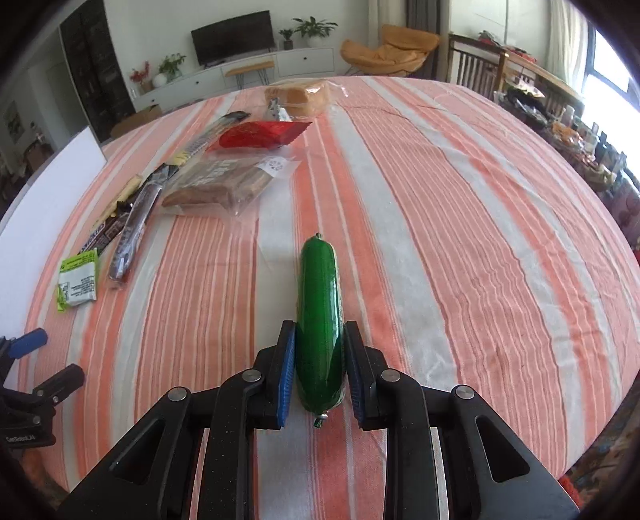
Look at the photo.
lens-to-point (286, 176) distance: 8 in
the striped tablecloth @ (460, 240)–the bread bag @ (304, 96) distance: 10 in
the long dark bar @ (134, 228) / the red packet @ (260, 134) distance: 6 in
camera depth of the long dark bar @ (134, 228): 7 in
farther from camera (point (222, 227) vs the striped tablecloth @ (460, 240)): point (222, 227)
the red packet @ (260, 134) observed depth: 8 in
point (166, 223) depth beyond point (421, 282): 2 in
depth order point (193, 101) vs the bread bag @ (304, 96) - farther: point (193, 101)
